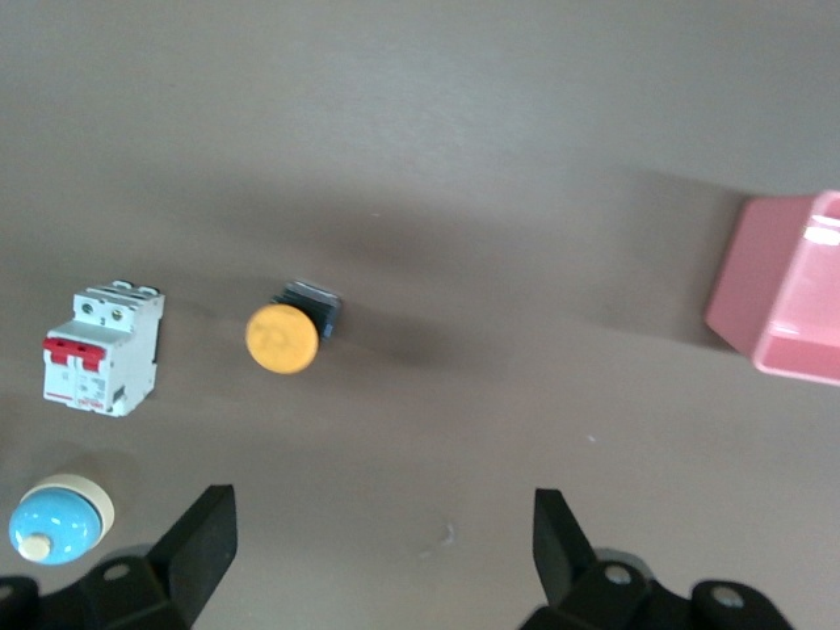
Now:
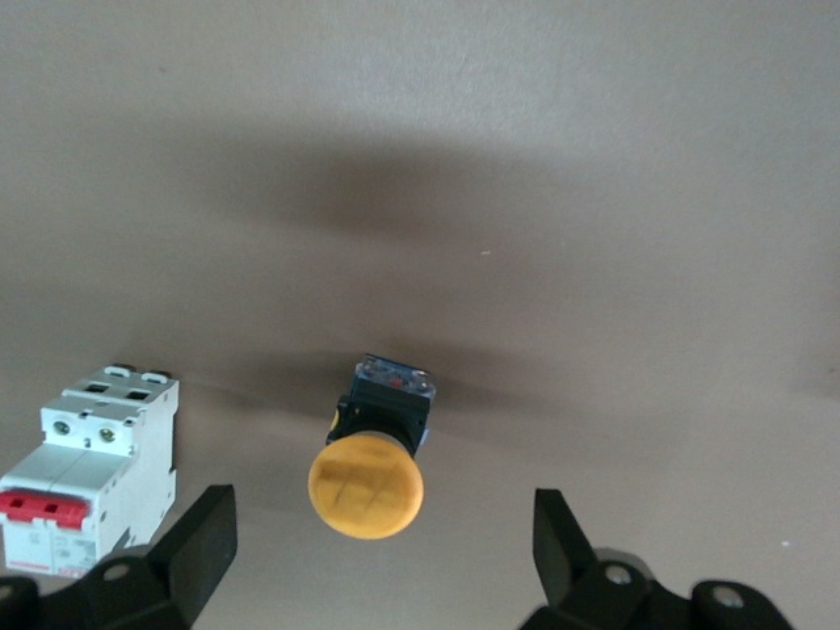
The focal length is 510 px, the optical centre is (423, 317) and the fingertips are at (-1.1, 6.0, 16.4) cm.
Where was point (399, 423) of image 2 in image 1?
[310, 312]
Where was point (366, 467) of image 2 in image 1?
[282, 323]
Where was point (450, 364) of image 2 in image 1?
[353, 291]
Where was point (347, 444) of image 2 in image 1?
[271, 308]
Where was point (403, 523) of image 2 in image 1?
[304, 361]
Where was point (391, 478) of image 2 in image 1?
[297, 331]
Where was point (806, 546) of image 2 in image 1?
[608, 441]
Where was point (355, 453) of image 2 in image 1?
[275, 313]
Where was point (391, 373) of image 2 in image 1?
[310, 291]
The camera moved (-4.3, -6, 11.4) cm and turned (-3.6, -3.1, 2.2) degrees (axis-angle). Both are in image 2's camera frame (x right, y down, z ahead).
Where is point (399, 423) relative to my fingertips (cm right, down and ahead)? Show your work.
Same point in image 1: (310, 312)
Lens distortion: small
Corrected for the turn = (310, 312) rotated by (3.6, 3.1, -2.2) degrees = (338, 284)
Shift in y = 284 - 423 = -139 px
Pixels from centre = 284 - 317 = -33 px
Depth = (focal length * move down - pixels from centre * move ahead) / shift = (510 * (-6) - (-33) * 11.4) / (-139) = (-3060 - (-376.2)) / (-139) = -2683.8 / (-139) = 19.3 cm
Right of the camera = (x - centre x) * depth / focal length = (399 - 423) * 19.3 / 510 = -0.9 cm
Down from the camera = (y - centre y) * depth / focal length = (423 - 317) * 19.3 / 510 = 4.0 cm
From the fingertips = (right, down, depth) - fingertips = (-0.9, 4.0, 19.3) - (-1.1, 6.0, 16.4) = (0.2, -2.0, 2.9) cm
Would closing now pinch that exact spot? no
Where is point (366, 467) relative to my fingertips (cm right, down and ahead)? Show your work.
Same point in image 1: (282, 323)
Lens distortion: small
Corrected for the turn = (282, 323) rotated by (3.6, 3.1, -2.2) degrees = (311, 296)
Shift in y = 296 - 467 = -171 px
Pixels from centre = 296 - 317 = -21 px
Depth = (focal length * move down - pixels from centre * move ahead) / shift = (510 * (-6) - (-21) * 11.4) / (-171) = (-3060 - (-239.4)) / (-171) = -2820.6 / (-171) = 16.5 cm
Right of the camera = (x - centre x) * depth / focal length = (366 - 423) * 16.5 / 510 = -1.8 cm
Down from the camera = (y - centre y) * depth / focal length = (467 - 317) * 16.5 / 510 = 4.9 cm
From the fingertips = (right, down, depth) - fingertips = (-1.8, 4.9, 16.5) - (-1.1, 6.0, 16.4) = (-0.7, -1.1, 0.1) cm
Would closing now pinch that exact spot? maybe
